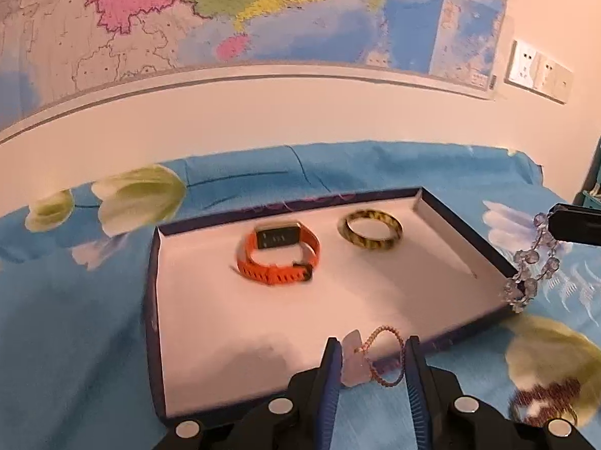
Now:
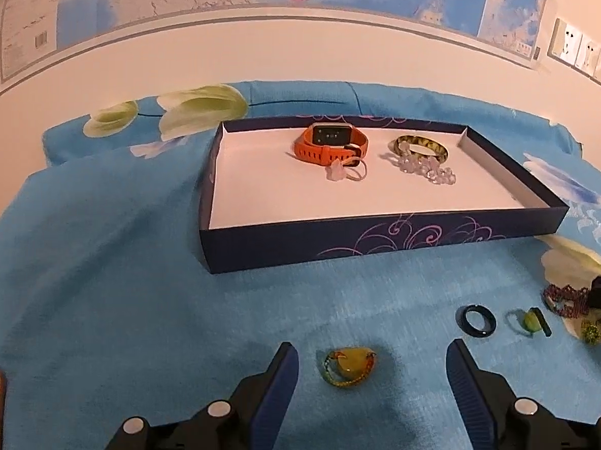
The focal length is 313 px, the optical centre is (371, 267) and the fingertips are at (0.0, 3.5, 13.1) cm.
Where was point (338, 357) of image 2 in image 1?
out of view
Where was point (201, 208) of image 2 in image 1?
[152, 380]
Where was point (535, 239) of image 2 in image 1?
[499, 328]
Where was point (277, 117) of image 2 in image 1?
[215, 213]
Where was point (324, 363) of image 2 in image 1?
out of view
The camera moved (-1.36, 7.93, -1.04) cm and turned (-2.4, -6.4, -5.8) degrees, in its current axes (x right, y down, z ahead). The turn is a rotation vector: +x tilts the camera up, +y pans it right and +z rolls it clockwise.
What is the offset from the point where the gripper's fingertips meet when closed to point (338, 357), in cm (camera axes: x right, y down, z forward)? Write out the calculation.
Match in image 1: out of view, so can't triangulate
Depth by eye ≈ 13.7 cm
Right of the camera = (x - centre x) * depth / focal length = (338 - 371) * 13.7 / 313 = -1.4 cm
Down from the camera = (y - centre y) * depth / focal length = (357 - 267) * 13.7 / 313 = 3.9 cm
Offset = (right, down, depth) - fingertips = (-1.4, 3.9, 13.7) - (0.0, 3.5, 13.1) = (-1.4, 0.4, 0.6) cm
Is that point where the fingertips would close? yes
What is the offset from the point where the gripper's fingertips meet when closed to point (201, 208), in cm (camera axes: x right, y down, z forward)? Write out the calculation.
Match in image 1: (152, 380)
Lens distortion: too large to triangulate
Depth by eye ≈ 15.8 cm
Right of the camera ≈ -9.7 cm
Down from the camera ≈ -3.4 cm
Offset = (right, down, depth) - fingertips = (-9.7, -3.4, 15.8) - (0.0, 3.5, 13.1) = (-9.7, -6.9, 2.7) cm
Is that point where the fingertips would close? no
